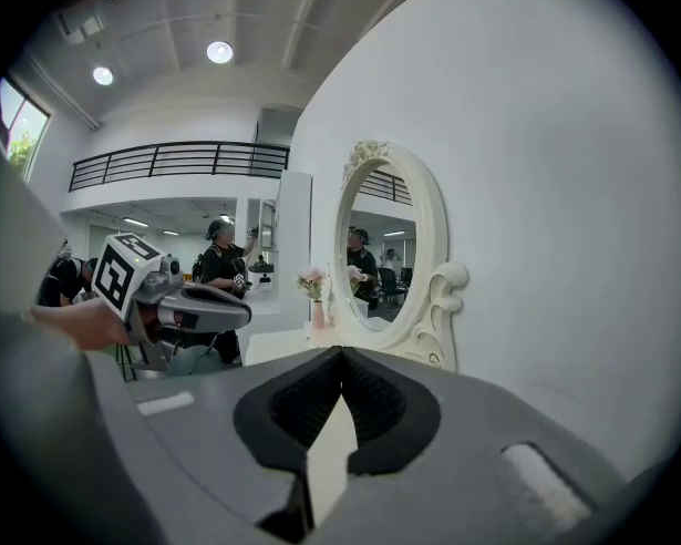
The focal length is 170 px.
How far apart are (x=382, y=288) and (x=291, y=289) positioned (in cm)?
90.4

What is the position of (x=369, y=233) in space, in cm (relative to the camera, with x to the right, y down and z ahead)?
(10.4, -14.2, 58.7)

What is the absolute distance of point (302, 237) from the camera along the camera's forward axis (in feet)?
4.168

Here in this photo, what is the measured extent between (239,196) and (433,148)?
3452 mm

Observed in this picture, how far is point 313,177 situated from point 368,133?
2.570 ft

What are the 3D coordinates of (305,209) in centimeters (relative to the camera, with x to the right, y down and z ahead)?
(-28.1, -49.5, 126.0)

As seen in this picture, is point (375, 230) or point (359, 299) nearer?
point (375, 230)

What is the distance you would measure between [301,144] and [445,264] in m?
2.315

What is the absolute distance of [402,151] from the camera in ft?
1.140

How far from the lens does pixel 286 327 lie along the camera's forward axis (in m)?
1.269

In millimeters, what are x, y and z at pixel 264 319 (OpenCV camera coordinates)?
(-586, 363, 1200)

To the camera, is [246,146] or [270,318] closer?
[270,318]

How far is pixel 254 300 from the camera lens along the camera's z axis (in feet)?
5.320

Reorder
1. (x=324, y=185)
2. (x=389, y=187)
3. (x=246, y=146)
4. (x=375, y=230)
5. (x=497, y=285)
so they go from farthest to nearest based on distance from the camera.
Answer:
(x=246, y=146), (x=324, y=185), (x=375, y=230), (x=389, y=187), (x=497, y=285)

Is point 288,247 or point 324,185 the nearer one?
point 324,185

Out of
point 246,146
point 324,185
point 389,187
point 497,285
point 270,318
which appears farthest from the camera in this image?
point 246,146

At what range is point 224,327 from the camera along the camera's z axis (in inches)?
6.56

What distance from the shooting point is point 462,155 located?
246 millimetres

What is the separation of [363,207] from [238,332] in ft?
4.052

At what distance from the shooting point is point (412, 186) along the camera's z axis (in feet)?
1.086

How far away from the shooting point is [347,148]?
68.8 cm

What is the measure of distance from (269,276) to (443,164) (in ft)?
8.362

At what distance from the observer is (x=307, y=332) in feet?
2.579
